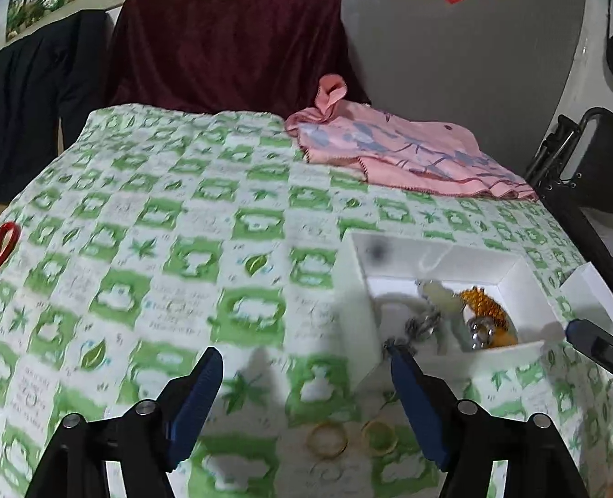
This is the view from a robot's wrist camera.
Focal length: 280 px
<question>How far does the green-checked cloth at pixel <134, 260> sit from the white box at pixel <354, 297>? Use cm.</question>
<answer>17 centimeters.</answer>
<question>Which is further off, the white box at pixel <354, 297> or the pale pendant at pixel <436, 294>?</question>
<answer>The pale pendant.</answer>
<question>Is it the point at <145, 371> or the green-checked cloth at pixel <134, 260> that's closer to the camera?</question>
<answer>The point at <145, 371>.</answer>
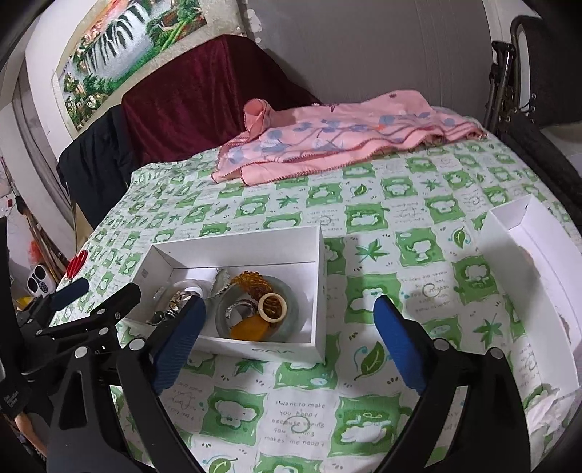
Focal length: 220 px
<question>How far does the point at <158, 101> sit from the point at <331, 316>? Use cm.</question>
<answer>65 centimeters.</answer>
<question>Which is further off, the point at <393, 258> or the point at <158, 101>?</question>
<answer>The point at <158, 101>.</answer>
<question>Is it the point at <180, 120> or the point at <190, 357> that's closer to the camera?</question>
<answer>The point at <190, 357>.</answer>
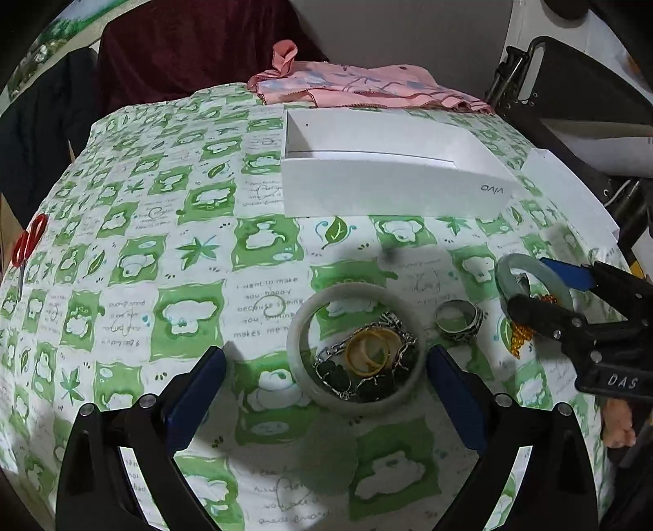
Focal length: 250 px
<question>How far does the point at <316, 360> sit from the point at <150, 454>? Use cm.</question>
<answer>9 centimeters.</answer>
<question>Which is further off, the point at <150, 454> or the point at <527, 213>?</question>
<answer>The point at <527, 213>.</answer>
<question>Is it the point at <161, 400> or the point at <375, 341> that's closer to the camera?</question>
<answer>The point at <161, 400>.</answer>
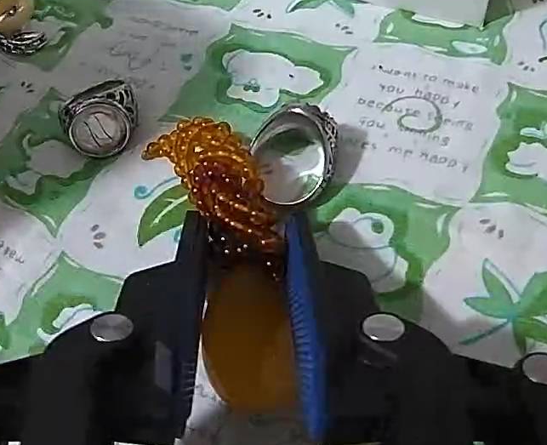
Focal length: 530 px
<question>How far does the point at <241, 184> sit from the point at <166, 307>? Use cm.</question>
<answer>5 centimeters.</answer>
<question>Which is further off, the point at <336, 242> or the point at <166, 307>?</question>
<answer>The point at <336, 242>.</answer>
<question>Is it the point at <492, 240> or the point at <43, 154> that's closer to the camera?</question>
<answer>The point at <492, 240>.</answer>
